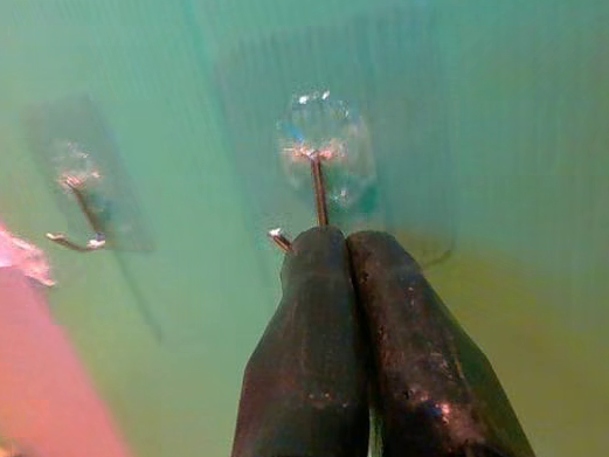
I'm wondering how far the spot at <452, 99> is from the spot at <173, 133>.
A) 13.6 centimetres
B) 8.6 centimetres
B)
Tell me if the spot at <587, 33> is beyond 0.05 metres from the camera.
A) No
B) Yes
B)
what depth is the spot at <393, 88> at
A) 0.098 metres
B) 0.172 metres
A)
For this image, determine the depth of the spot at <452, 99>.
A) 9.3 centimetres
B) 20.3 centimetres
A)
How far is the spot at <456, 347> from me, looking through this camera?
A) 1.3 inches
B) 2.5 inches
B)
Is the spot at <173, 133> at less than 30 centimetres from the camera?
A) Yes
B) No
A)
